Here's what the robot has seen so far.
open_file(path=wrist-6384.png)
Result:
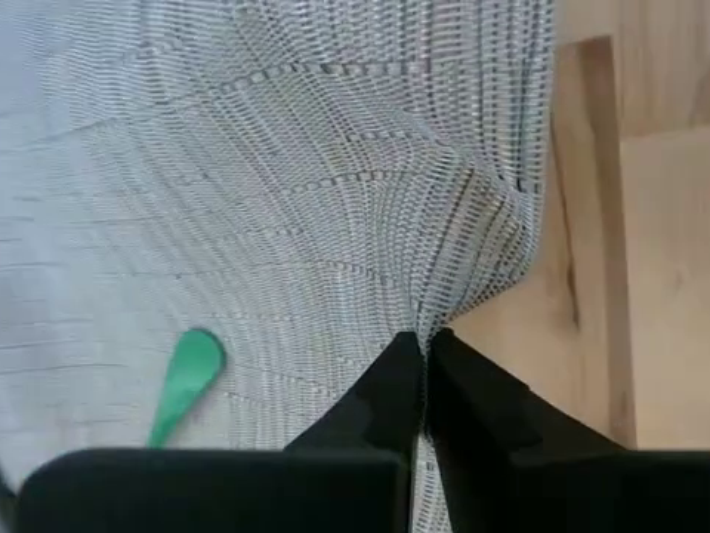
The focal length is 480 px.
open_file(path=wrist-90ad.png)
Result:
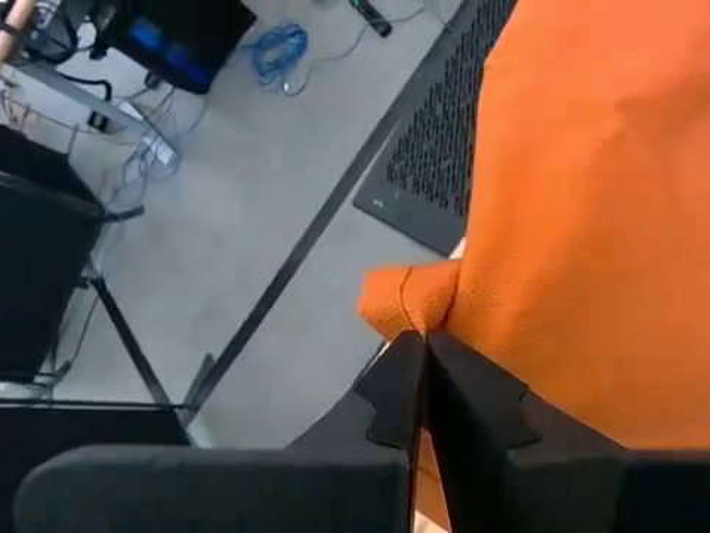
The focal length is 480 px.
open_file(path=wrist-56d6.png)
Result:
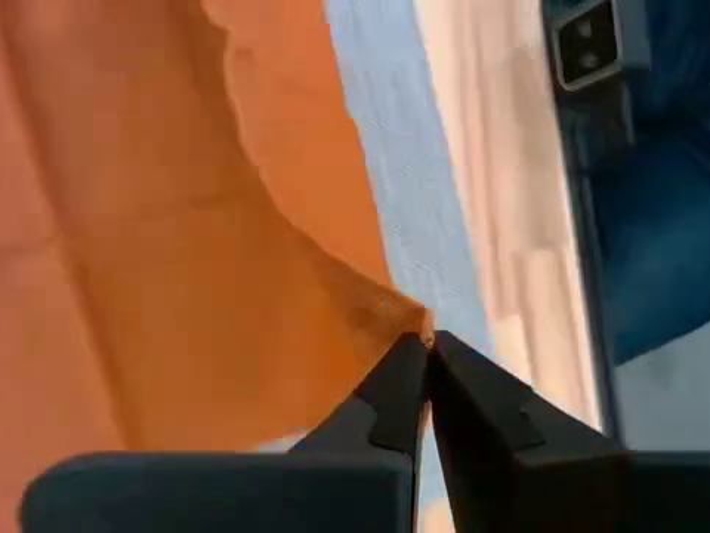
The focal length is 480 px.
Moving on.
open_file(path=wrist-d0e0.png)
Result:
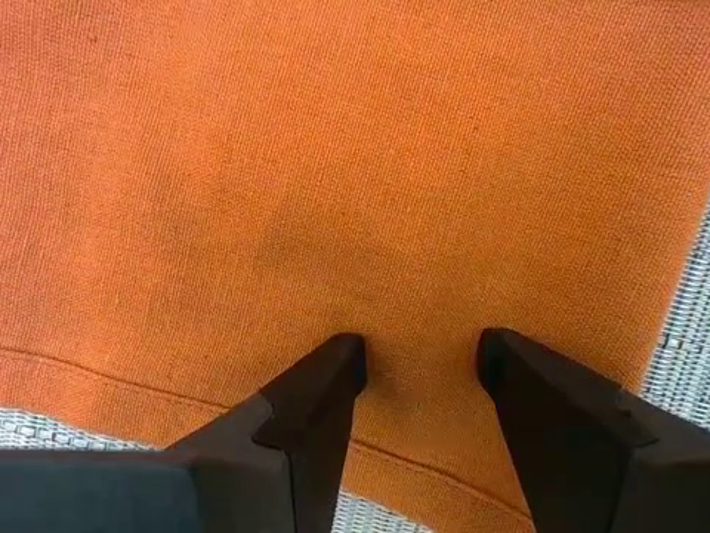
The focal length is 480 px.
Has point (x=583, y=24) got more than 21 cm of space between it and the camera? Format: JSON {"result": false}
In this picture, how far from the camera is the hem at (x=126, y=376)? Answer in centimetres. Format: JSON {"result_cm": 12.1}
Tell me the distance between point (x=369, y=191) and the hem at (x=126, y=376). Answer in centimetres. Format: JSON {"result_cm": 7.6}
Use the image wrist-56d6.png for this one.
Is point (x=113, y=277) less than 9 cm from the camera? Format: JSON {"result": false}
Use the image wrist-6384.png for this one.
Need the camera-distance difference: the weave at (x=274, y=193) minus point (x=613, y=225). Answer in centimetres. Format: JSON {"result_cm": 4.1}
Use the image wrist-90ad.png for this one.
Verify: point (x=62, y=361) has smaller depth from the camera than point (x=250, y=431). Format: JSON {"result": false}
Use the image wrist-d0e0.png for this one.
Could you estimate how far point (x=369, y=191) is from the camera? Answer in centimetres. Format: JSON {"result_cm": 10.6}
